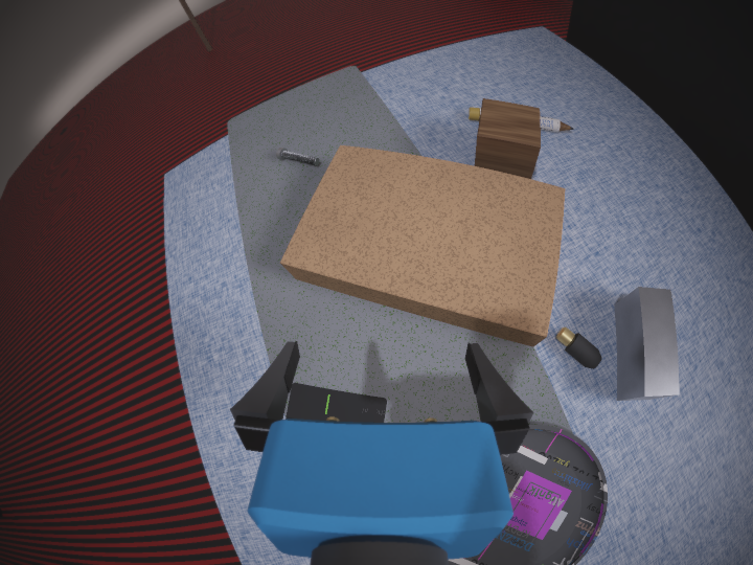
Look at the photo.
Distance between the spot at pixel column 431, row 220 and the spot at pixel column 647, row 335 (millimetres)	204
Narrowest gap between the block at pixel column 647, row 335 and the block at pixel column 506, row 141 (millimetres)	148
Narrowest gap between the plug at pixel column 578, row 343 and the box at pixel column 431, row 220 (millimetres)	17
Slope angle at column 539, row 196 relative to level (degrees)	0
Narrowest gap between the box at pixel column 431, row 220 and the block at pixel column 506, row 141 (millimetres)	20
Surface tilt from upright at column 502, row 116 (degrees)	90
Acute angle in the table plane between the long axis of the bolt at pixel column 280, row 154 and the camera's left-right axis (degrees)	28
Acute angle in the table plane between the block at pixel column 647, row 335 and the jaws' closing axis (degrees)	83
